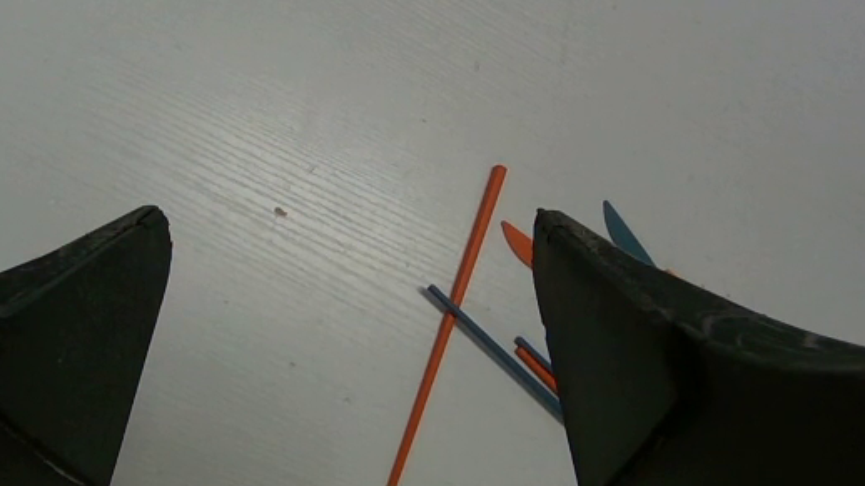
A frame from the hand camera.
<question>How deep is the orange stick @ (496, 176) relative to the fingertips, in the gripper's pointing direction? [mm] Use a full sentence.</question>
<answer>To be level with the orange stick @ (496, 176), the gripper must still advance 157 millimeters.</answer>
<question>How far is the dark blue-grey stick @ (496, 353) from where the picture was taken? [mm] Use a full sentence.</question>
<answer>In this image, the depth of the dark blue-grey stick @ (496, 353) is roughly 369 millimeters.</answer>
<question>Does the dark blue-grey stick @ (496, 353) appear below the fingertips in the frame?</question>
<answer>Yes.</answer>
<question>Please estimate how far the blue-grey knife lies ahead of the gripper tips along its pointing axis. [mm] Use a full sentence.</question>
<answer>The approach depth from the fingertips to the blue-grey knife is about 143 millimeters.</answer>
